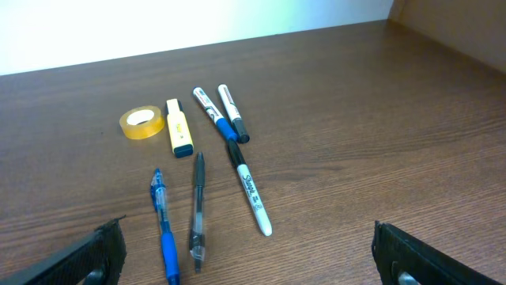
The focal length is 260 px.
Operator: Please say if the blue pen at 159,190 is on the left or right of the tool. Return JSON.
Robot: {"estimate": "left"}
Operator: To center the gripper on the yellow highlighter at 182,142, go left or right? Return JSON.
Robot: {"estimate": "left"}
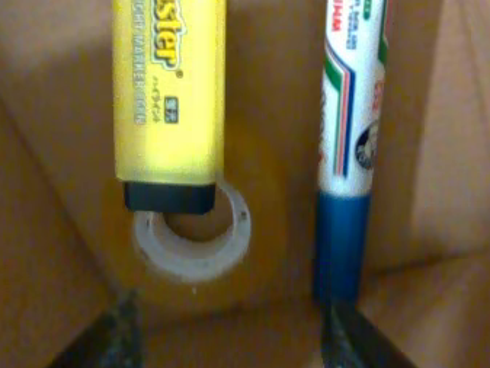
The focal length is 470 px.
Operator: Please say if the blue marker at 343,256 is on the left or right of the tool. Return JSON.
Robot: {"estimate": "right"}
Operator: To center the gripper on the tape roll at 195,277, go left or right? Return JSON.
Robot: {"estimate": "left"}
